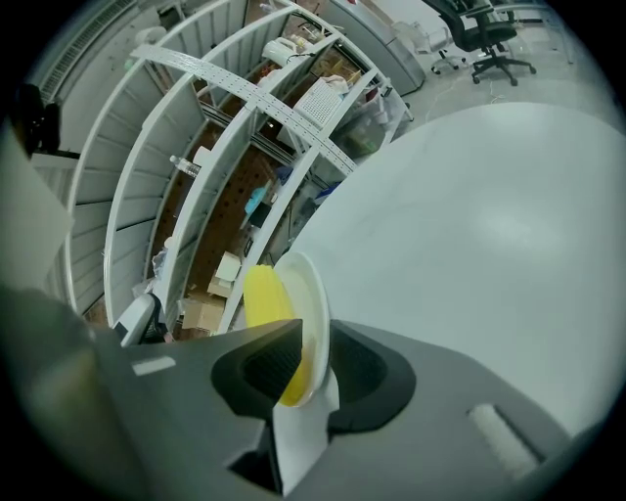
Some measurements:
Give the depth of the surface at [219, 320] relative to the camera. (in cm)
86.7 centimeters
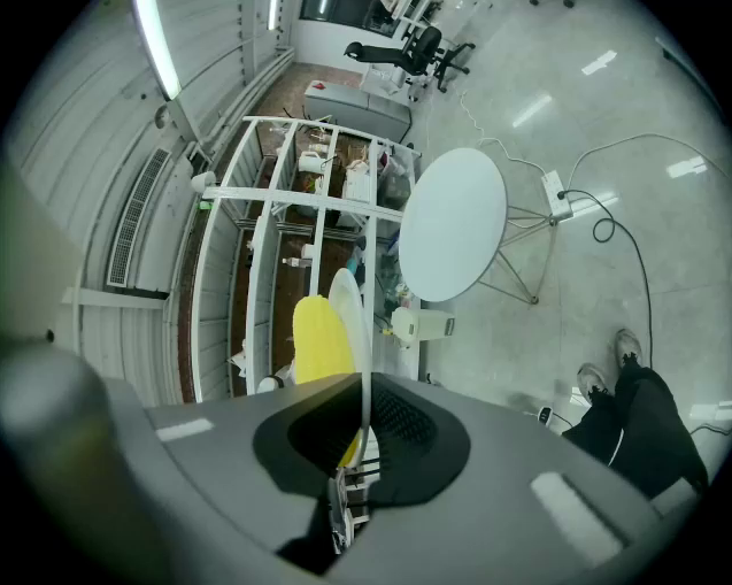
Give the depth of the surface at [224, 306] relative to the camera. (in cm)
139.8 centimeters
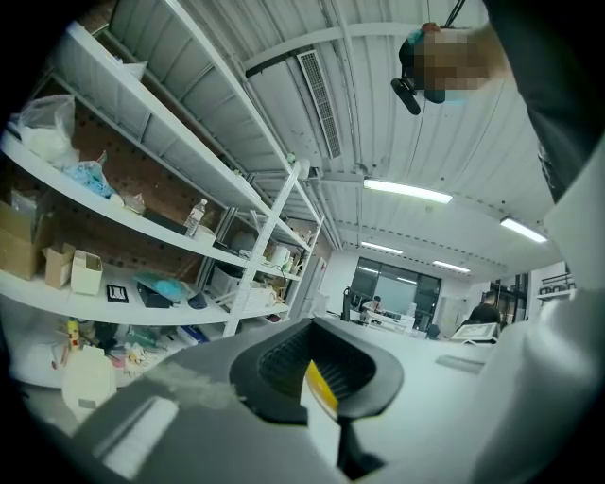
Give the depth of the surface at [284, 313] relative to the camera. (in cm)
179.6 centimeters
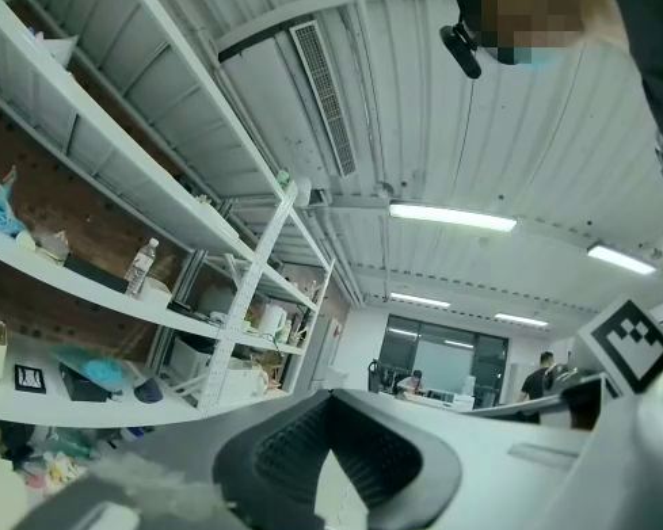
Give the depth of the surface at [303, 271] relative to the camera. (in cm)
288.0 centimeters
